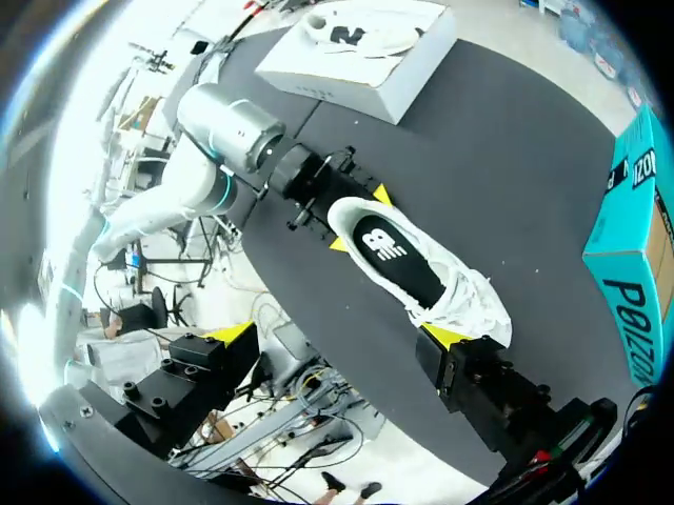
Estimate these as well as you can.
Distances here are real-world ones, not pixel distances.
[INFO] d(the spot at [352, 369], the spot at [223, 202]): 15.2 inches
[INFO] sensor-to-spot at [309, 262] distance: 15.9 inches
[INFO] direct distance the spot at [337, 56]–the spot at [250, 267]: 60.6 inches
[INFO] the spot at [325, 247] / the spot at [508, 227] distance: 11.7 inches
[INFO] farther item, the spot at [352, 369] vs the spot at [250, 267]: the spot at [250, 267]
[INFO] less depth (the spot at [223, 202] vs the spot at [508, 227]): the spot at [508, 227]
